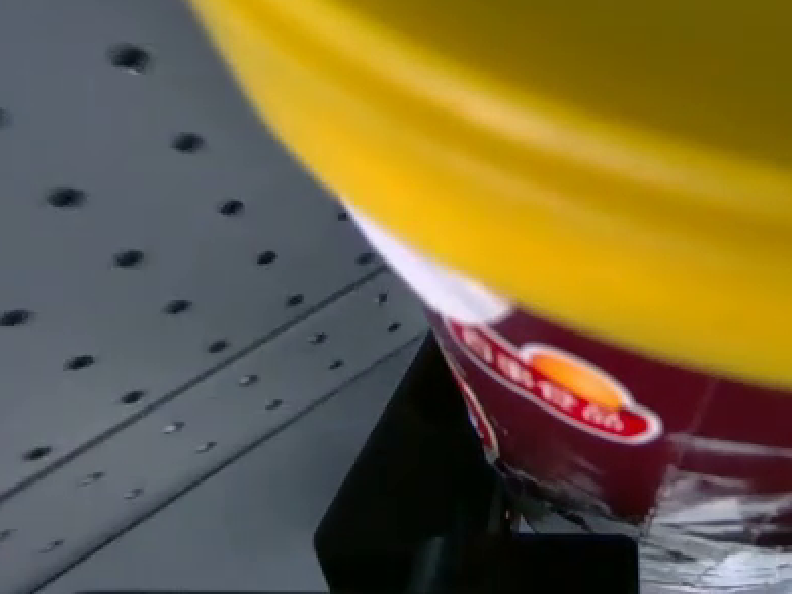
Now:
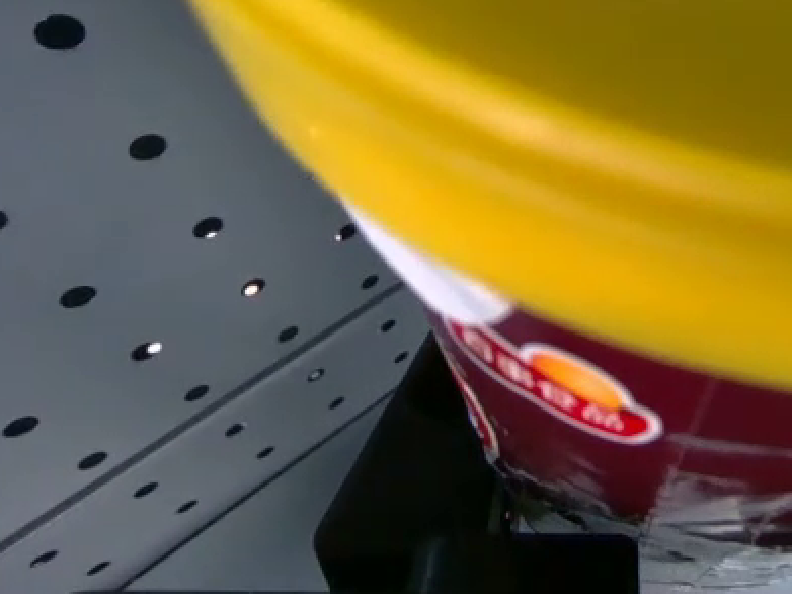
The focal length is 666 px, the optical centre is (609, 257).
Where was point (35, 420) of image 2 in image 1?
[85, 361]
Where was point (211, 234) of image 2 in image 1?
[231, 214]
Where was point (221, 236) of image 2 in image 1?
[241, 216]
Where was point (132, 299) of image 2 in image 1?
[166, 263]
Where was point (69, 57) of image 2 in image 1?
[129, 70]
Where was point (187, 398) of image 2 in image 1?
[207, 350]
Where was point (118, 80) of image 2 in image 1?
[164, 87]
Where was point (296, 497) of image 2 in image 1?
[298, 447]
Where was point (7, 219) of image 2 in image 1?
[74, 195]
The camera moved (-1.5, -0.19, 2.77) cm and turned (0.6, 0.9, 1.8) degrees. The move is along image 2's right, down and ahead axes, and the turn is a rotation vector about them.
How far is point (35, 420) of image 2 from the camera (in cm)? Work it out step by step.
In image 1: (85, 361)
Lens distortion: small
Without the rotation = (85, 361) rotated by (-0.6, -0.9, -1.8) degrees = (71, 386)
Parallax in x = 71 - 35 = 36 px
Pixels from centre = 71 - 609 = -538 px
Depth = (focal length * move right - pixels from centre * move ahead) / parallax = (666 * (-1.5) - (-538) * 2.77) / 36 = (-999 - (-1490.26)) / 36 = 491.26 / 36 = 13.6 cm
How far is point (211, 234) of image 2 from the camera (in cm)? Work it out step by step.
In image 1: (231, 214)
Lens distortion: small
Without the rotation = (231, 214) rotated by (-0.6, -0.9, -1.8) degrees = (216, 233)
Parallax in x = 216 - 211 = 5 px, too small to triangulate
Depth by eye: about 14.1 cm
